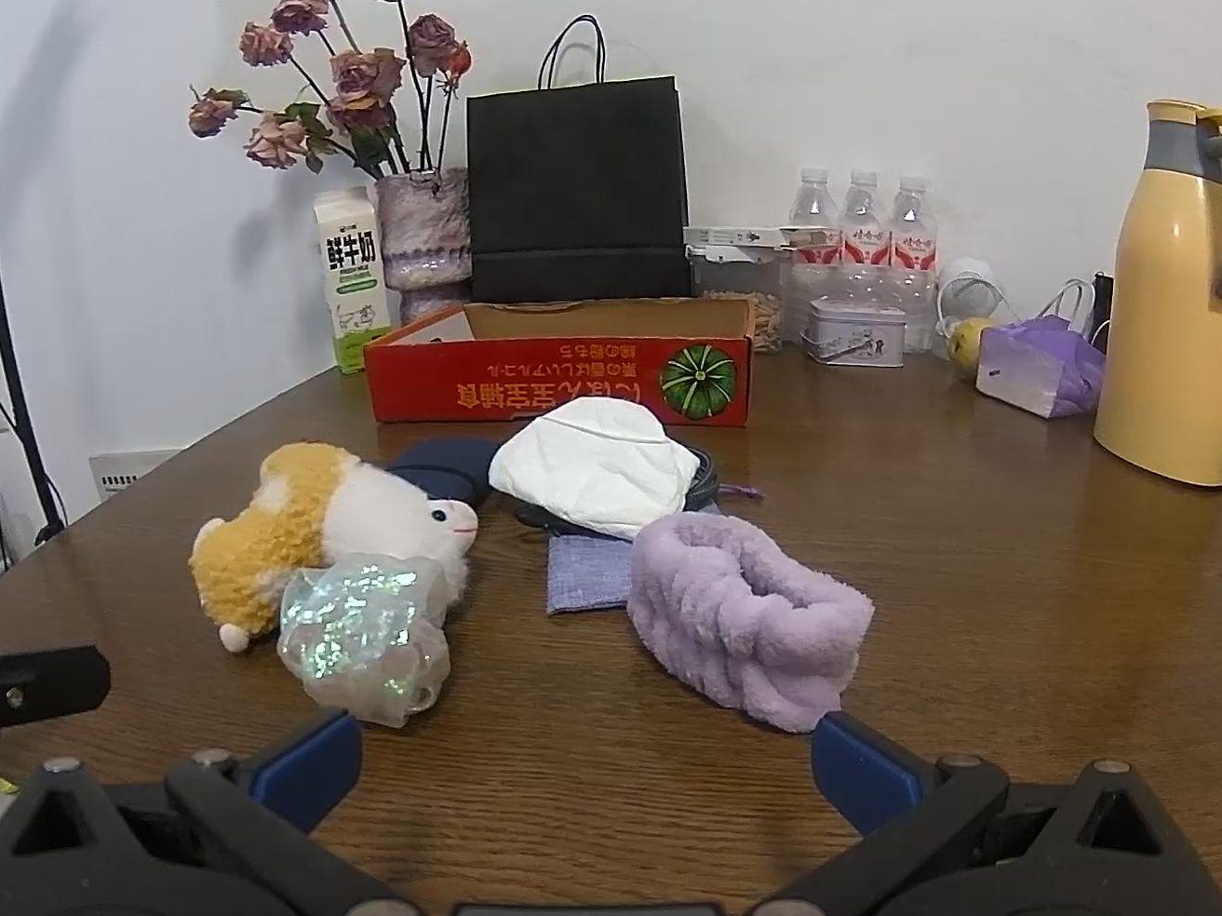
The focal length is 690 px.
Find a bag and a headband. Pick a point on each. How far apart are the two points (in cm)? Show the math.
Bag: pixel (362, 635), depth: about 22.4 cm
Headband: pixel (739, 616), depth: about 21.4 cm
Difference in the image plane: about 12.4 cm
Depth difference = 22.4 - 21.4 = 1.0 cm
Total distance = sqrt(difference in the image plane^2 + depth difference^2) = sqrt(12.4^2 + 1.0^2) = 12.4 cm
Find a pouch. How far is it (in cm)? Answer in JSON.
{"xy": [591, 475], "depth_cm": 36.9}
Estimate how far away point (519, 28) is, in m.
0.70
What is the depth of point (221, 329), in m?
0.99
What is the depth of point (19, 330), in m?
1.07
